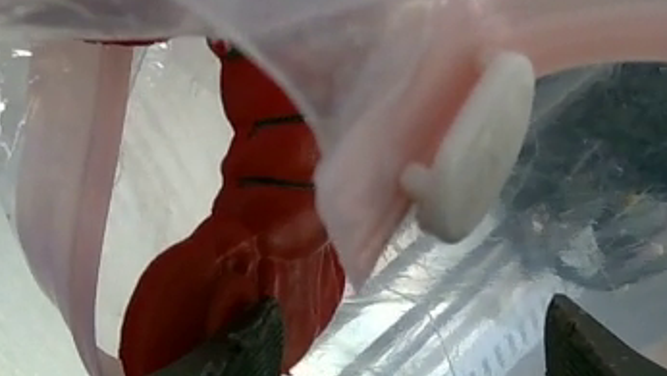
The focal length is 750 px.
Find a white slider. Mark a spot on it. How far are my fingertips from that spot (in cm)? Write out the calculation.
Where the fingertips would meet: at (404, 300), depth ≈ 14.9 cm
White slider: at (453, 193), depth ≈ 11.7 cm
Forward = object depth − fingertip depth = 11.7 − 14.9 = -3.2 cm
Right of the fingertips ≈ 0.8 cm
Down from the fingertips ≈ -2.0 cm
Distance = √(forward² + right² + down²) = √((-3.2)² + 0.8² + (-2.0)²) = 3.9 cm
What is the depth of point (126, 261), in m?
0.256
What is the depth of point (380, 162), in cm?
12.6
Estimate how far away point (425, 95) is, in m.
0.127
